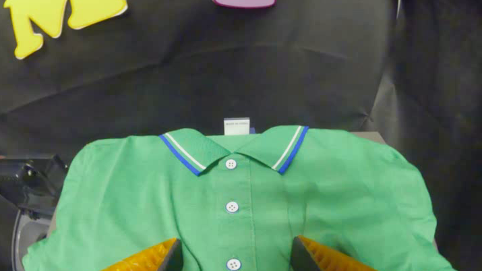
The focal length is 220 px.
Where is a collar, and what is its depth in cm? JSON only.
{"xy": [274, 146], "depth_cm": 18.2}
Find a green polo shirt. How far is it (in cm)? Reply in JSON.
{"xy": [232, 193], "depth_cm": 15.4}
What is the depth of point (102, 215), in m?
0.139
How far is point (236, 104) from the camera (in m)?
0.621
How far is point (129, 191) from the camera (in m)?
0.159
